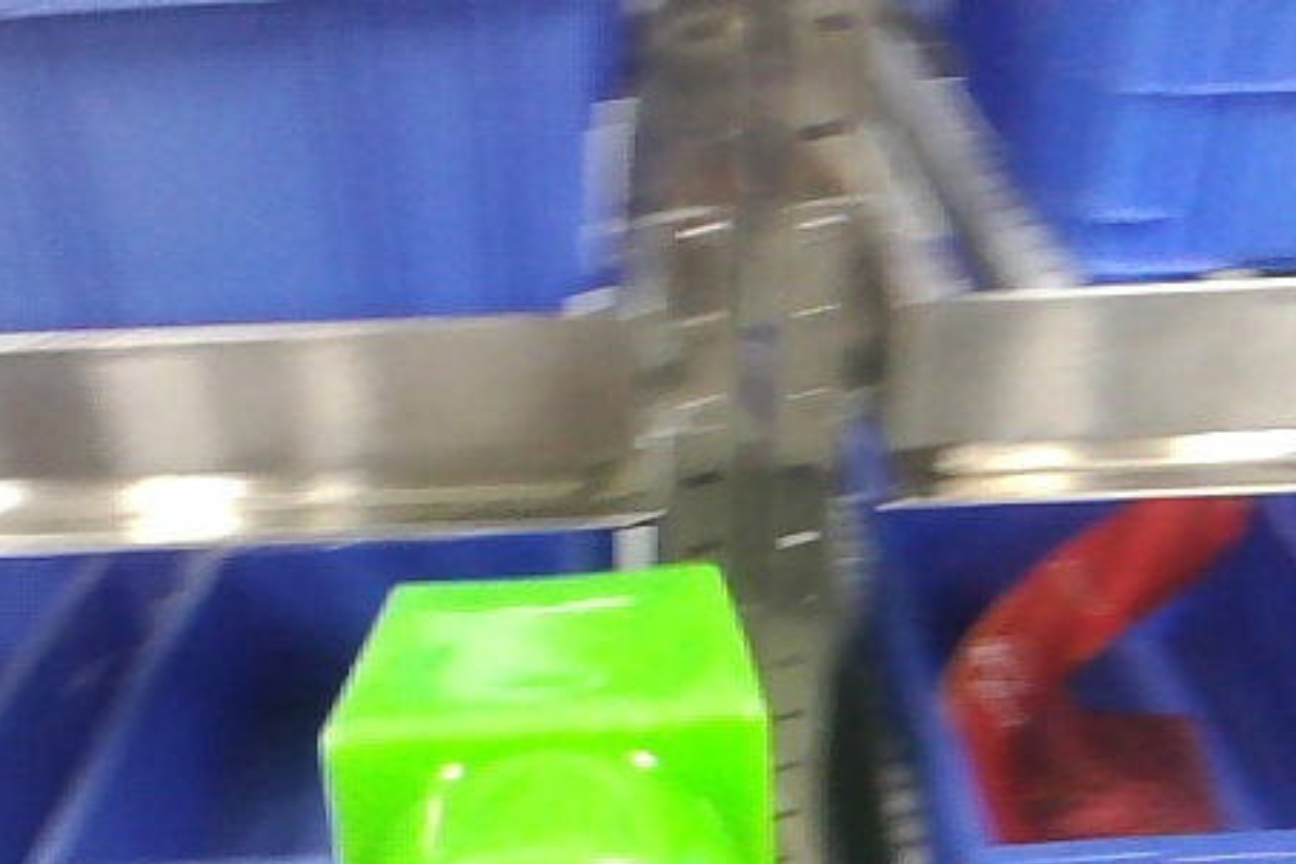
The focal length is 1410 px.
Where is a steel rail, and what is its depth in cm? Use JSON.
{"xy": [135, 430], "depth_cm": 66.8}
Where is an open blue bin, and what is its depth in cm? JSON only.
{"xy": [193, 831], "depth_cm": 96.5}
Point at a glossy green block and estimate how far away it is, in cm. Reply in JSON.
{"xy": [547, 816], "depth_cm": 9.6}
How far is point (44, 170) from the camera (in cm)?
62.1
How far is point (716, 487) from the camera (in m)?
0.731
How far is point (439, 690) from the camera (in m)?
0.108
